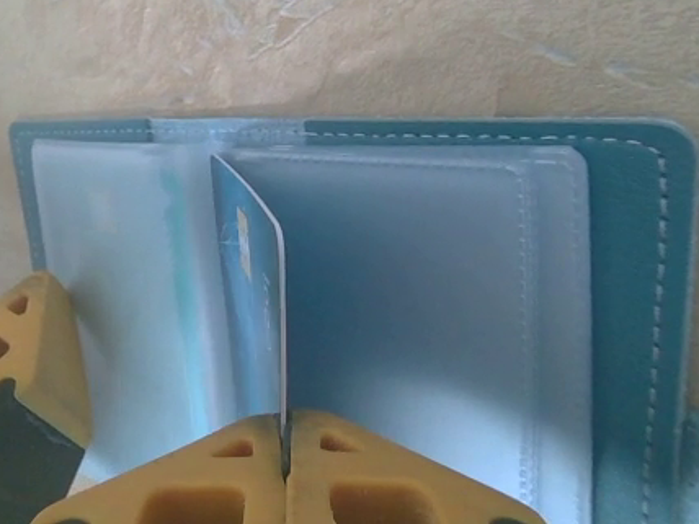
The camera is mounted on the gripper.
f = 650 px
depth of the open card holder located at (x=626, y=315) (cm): 9.5
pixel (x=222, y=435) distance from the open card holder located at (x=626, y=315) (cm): 5.8
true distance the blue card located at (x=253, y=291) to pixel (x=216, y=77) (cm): 4.3
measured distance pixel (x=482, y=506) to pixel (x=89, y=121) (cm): 12.4
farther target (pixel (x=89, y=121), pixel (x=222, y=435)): pixel (x=89, y=121)
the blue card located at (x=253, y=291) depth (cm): 12.9
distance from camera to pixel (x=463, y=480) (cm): 7.6
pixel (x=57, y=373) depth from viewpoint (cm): 14.0
